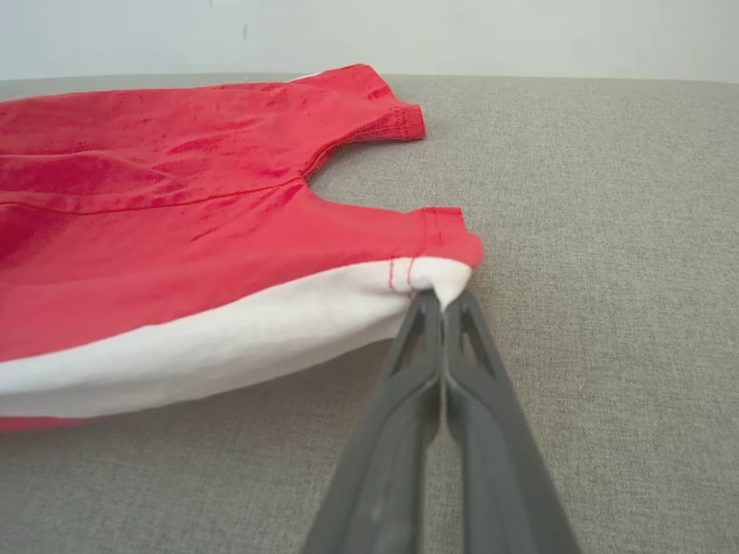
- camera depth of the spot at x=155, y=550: 16 cm
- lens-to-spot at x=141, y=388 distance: 15 cm
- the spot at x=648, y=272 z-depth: 20 cm
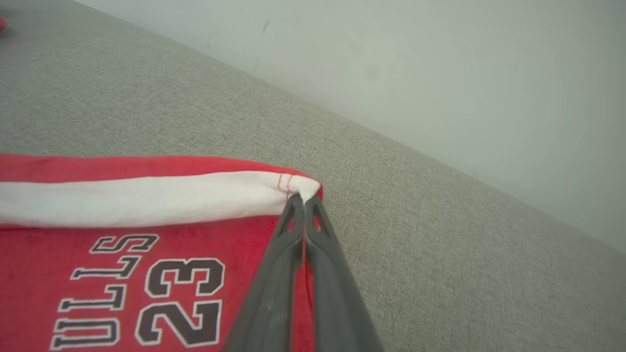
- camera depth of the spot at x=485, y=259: 13 cm
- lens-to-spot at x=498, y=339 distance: 11 cm
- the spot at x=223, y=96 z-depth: 20 cm
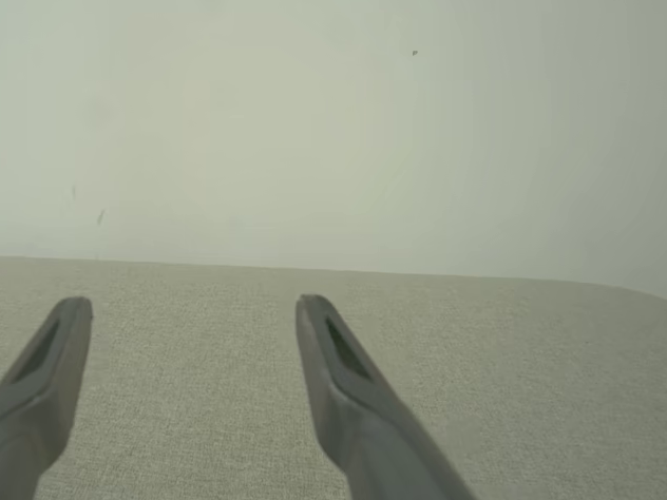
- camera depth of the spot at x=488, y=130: 65 cm
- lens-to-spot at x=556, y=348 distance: 42 cm
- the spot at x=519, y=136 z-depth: 65 cm
